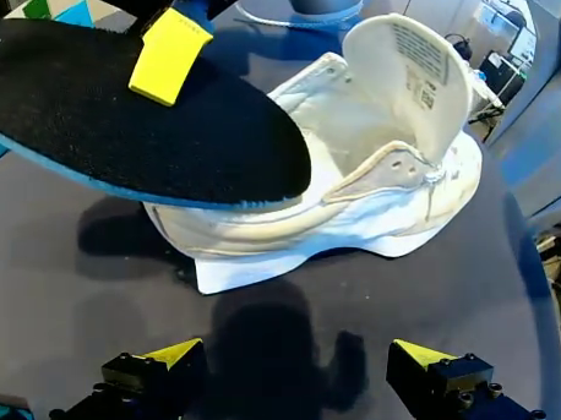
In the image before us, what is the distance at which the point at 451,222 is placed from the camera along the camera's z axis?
8.69 inches

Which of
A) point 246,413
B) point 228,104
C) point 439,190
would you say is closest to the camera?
point 228,104

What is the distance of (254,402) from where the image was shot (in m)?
0.143

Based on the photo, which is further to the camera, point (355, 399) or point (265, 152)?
point (355, 399)

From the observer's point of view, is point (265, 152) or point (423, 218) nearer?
point (265, 152)

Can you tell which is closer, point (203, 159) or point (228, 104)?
point (203, 159)

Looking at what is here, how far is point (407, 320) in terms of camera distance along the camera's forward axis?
17.5cm

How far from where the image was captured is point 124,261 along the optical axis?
0.614 ft

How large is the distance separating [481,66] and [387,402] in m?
2.662

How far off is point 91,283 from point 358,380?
9.20 inches

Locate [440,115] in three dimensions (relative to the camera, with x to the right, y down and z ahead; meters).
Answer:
(0.077, -0.050, 0.105)

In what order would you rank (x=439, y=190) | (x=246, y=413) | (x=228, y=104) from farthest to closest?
(x=439, y=190), (x=246, y=413), (x=228, y=104)

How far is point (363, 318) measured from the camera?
0.576 ft

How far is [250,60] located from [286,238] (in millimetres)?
313

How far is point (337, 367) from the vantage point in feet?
0.517

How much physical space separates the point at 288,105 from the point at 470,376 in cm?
16.6

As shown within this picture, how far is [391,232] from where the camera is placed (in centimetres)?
16.6

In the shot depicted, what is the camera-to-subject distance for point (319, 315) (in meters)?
0.176

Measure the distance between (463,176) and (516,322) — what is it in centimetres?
17.6

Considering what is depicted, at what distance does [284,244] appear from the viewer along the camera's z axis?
13.2 centimetres

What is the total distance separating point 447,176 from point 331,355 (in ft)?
0.532

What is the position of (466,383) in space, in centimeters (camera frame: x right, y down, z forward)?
(5.9, 5.3, 5.2)

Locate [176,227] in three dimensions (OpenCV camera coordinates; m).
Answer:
(-0.051, 0.007, 0.121)
